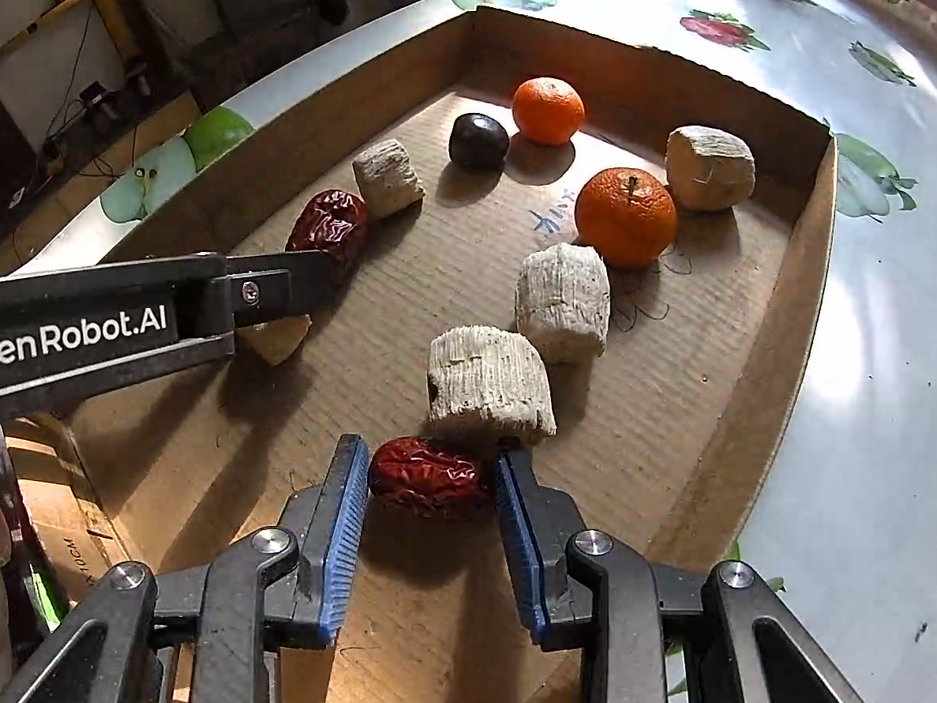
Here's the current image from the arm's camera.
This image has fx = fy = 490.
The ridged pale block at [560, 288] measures 2.7 cm across.
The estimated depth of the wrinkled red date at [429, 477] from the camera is 11.1 cm.
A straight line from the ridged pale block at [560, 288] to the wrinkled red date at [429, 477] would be 5.9 cm long.
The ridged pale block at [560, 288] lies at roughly 12.5 cm from the camera.
